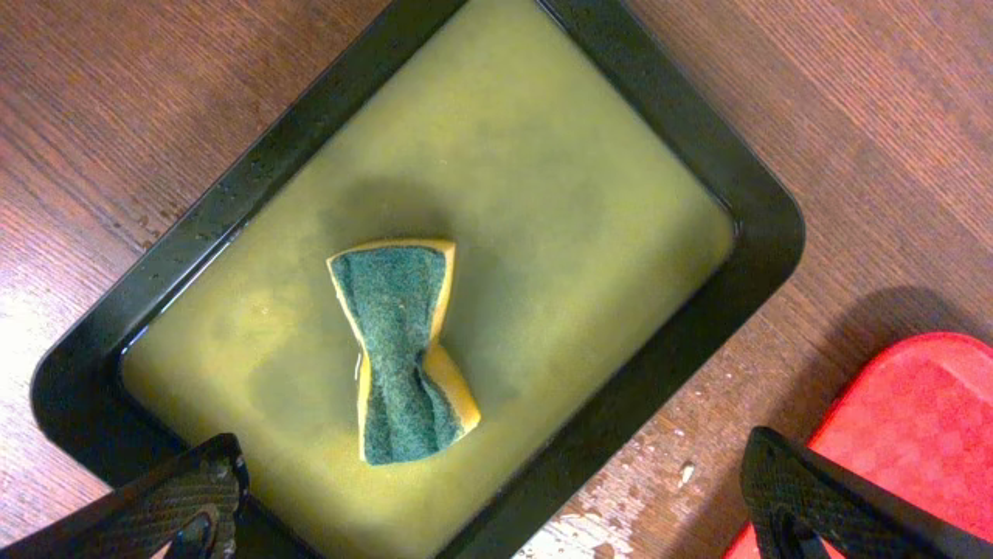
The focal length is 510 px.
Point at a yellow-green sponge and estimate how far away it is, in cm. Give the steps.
Location: (401, 350)
Edge pixels: (389, 241), (420, 458)
Apparent span = sqrt((420 - 389)^2 + (458 - 241)^2) = 219 px
True span ≈ 9.2 cm
Distance from the camera = focal length * true span / apparent span = 510 * 9.2 / 219 = 21.4 cm
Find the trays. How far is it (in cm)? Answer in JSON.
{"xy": [624, 398], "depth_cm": 22.8}
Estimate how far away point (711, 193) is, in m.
0.245
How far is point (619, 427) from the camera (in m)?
0.216
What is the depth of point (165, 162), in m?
0.222
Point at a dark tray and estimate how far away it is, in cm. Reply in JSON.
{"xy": [745, 202], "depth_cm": 23.4}
